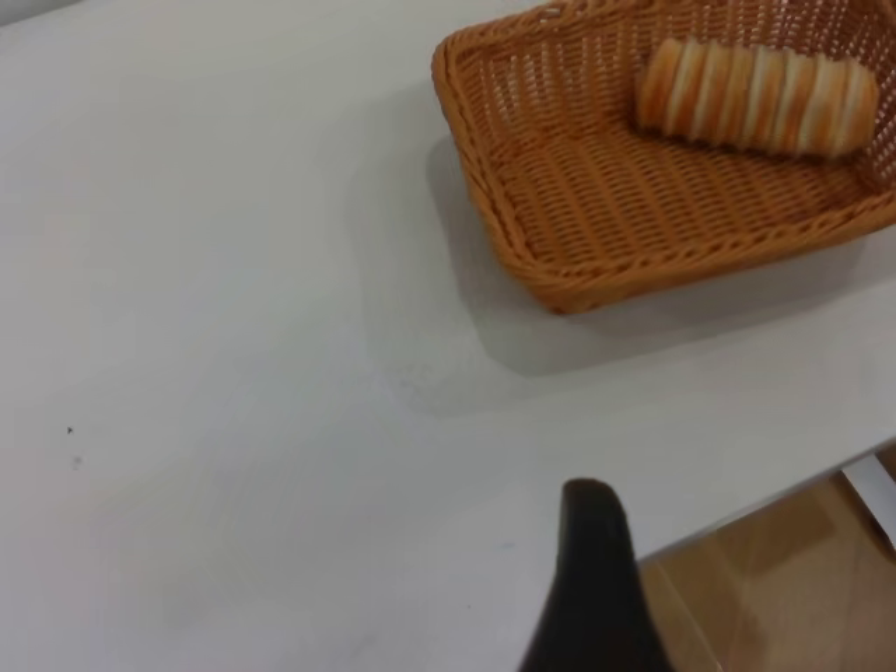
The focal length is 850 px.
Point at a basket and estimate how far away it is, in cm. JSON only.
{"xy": [587, 265], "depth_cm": 44.1}
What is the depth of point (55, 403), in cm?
51.7
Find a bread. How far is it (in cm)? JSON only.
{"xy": [755, 94], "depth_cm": 53.9}
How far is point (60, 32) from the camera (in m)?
0.668
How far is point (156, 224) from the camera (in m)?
0.579
